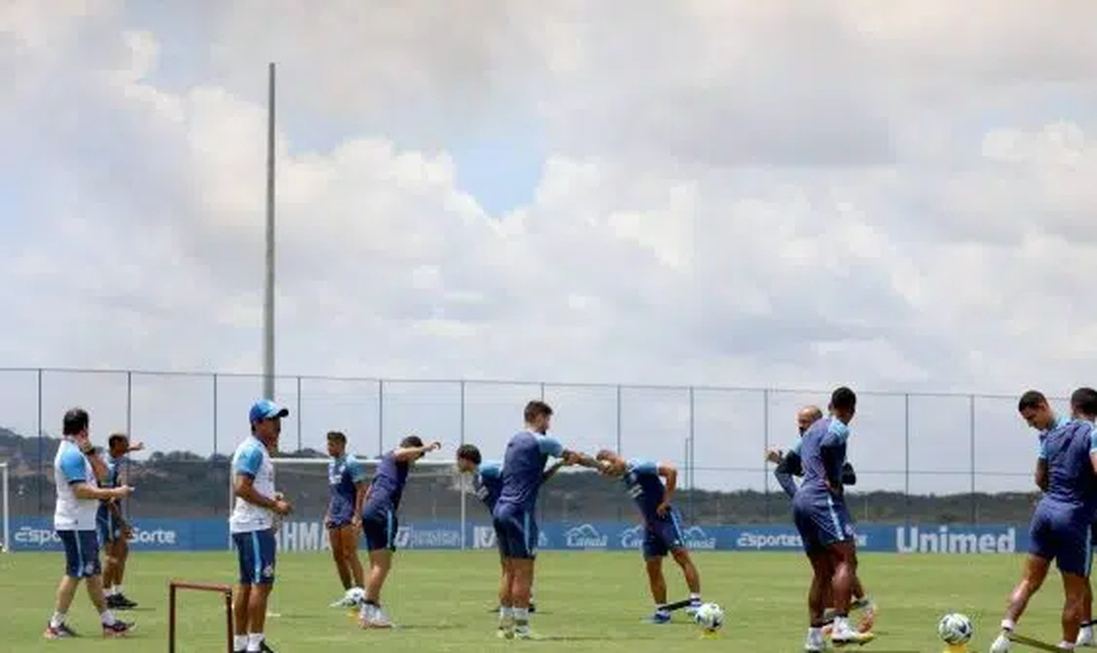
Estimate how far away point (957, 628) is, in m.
19.42
